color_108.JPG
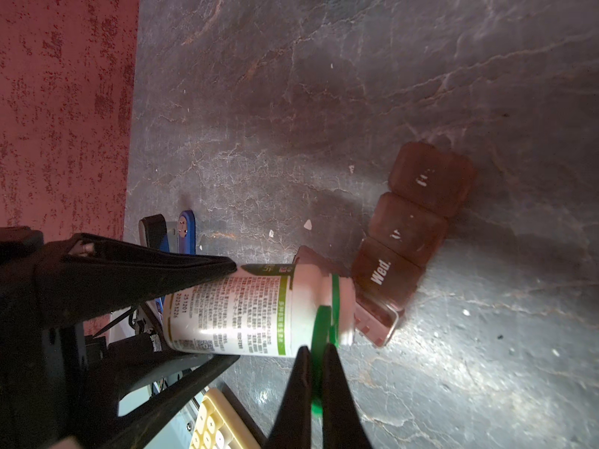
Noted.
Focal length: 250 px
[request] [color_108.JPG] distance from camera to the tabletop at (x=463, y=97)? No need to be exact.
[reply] From where the picture was taken, the tabletop at (x=463, y=97) is about 14 centimetres away.
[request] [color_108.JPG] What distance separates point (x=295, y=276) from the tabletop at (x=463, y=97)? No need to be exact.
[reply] The estimated distance from the tabletop at (x=463, y=97) to point (x=295, y=276) is 13 centimetres.
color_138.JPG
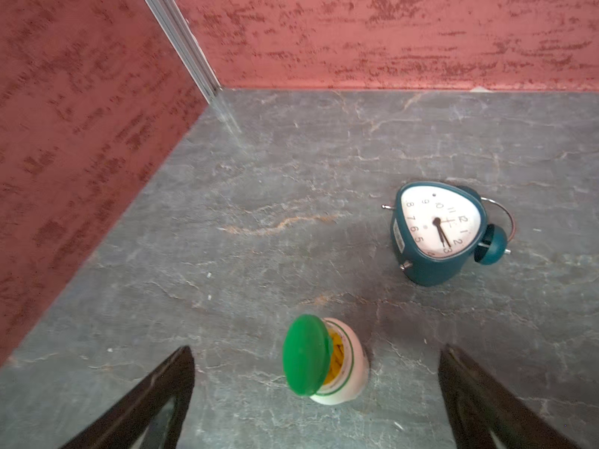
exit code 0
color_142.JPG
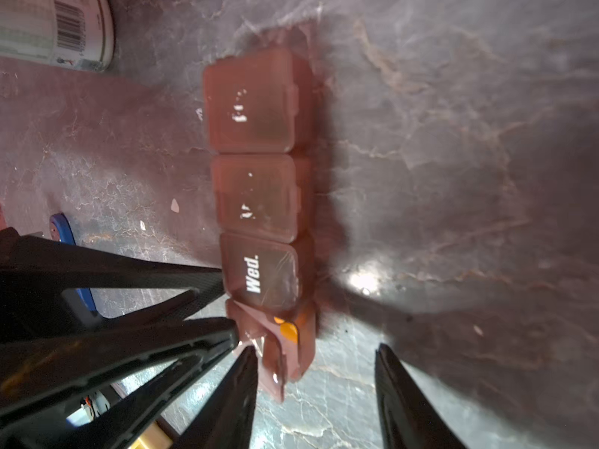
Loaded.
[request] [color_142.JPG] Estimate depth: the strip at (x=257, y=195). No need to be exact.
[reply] Measured from the camera, the strip at (x=257, y=195) is 9 centimetres away.
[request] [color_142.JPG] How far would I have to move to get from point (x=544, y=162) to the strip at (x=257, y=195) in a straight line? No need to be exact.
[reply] Point (x=544, y=162) and the strip at (x=257, y=195) are 8 centimetres apart.
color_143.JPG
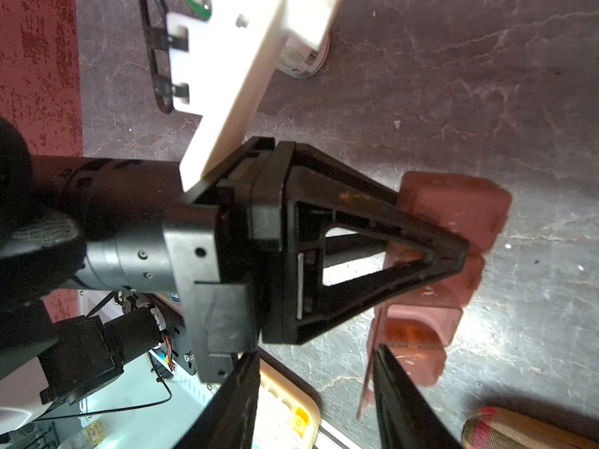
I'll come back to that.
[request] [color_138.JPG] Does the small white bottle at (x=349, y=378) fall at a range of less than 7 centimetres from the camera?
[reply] Nope
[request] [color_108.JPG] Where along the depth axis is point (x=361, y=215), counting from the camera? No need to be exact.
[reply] The z-distance from the camera to point (x=361, y=215) is 18 centimetres.
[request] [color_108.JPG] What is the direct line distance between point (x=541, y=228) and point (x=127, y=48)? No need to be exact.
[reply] The distance from point (x=541, y=228) to point (x=127, y=48) is 73 centimetres.
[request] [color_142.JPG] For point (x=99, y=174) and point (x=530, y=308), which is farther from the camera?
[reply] Between point (x=99, y=174) and point (x=530, y=308), the greater distance from the camera belongs to point (x=99, y=174).
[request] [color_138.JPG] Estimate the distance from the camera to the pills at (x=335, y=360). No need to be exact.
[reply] The pills at (x=335, y=360) are at a depth of 15 centimetres.
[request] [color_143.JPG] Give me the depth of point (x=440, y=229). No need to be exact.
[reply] The range from the camera to point (x=440, y=229) is 10 centimetres.
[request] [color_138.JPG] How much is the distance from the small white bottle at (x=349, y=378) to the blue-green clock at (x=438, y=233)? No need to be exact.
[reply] The distance separating the small white bottle at (x=349, y=378) and the blue-green clock at (x=438, y=233) is roughly 14 centimetres.
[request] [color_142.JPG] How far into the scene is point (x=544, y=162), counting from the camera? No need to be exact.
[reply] Measured from the camera, point (x=544, y=162) is 6 centimetres away.
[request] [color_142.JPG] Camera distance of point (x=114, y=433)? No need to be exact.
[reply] The estimated depth of point (x=114, y=433) from the camera is 10 centimetres.
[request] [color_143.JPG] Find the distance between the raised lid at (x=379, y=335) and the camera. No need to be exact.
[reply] The raised lid at (x=379, y=335) lies at roughly 12 centimetres from the camera.
